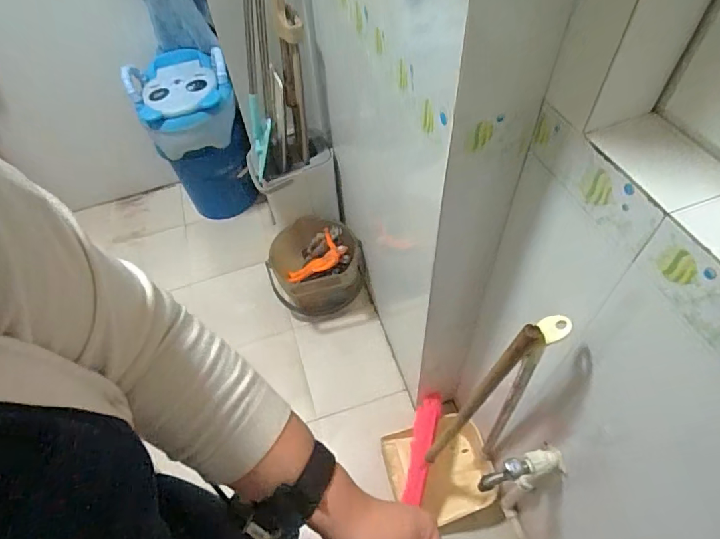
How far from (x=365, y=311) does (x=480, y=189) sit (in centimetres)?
81.7

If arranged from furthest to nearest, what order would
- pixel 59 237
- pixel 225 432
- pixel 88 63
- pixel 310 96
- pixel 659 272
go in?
pixel 88 63 → pixel 310 96 → pixel 659 272 → pixel 225 432 → pixel 59 237

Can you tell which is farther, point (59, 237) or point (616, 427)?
point (616, 427)

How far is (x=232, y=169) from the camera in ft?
5.121

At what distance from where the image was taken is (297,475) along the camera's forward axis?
1.222 ft

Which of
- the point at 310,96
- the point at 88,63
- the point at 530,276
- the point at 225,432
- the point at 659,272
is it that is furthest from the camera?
the point at 88,63

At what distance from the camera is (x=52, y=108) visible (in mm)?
1473

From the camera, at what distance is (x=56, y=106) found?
4.833ft

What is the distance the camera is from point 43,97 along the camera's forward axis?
4.764ft

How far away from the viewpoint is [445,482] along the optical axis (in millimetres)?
1191

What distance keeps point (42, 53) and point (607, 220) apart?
1.664 m

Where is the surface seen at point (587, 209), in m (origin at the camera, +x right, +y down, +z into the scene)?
(0.240, -0.066, 0.510)

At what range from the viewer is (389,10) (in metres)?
1.126

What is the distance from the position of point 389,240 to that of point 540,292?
674 mm

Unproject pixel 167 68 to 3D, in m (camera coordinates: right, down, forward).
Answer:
(-0.568, -0.594, 1.287)

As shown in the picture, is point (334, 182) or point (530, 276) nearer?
point (530, 276)

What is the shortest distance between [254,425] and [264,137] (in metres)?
1.029

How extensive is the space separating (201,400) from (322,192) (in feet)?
4.087

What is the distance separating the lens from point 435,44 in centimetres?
134.4

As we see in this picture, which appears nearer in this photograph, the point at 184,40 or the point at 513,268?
the point at 513,268

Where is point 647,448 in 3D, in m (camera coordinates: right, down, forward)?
(0.452, 0.284, 0.779)

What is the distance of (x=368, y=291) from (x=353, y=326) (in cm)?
12.1

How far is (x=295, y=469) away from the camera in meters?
0.372
